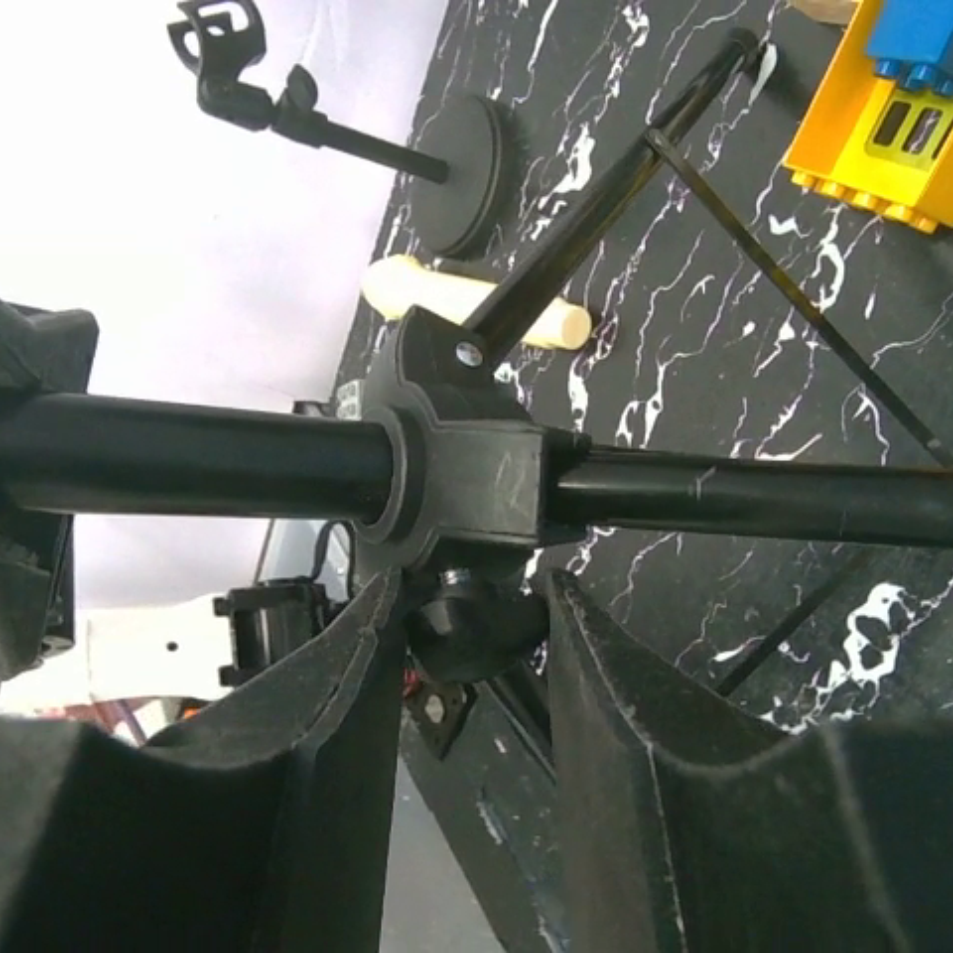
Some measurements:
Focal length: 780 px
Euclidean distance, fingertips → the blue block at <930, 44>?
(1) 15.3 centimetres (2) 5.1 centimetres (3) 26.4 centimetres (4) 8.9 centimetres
(3) 26.4 centimetres
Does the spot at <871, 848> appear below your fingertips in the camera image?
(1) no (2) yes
(2) yes
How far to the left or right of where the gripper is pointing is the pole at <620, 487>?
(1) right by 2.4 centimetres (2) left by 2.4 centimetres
(1) right by 2.4 centimetres
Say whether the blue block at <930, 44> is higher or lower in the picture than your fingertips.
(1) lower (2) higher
(2) higher
